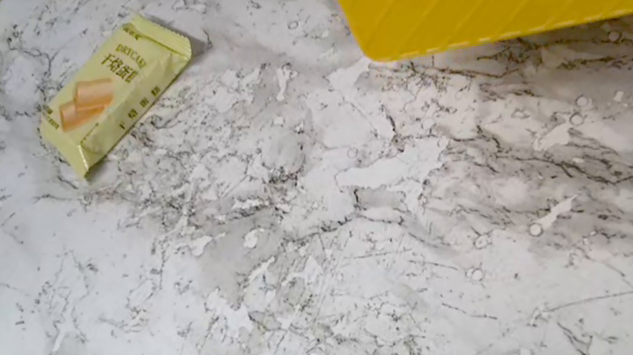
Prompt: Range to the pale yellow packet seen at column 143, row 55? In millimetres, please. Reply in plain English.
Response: The pale yellow packet seen at column 143, row 55 has a depth from the camera of 319 mm.

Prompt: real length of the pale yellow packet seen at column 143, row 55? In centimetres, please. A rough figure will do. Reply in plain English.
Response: Taking its longest dimension, the pale yellow packet seen at column 143, row 55 measures about 8 cm.

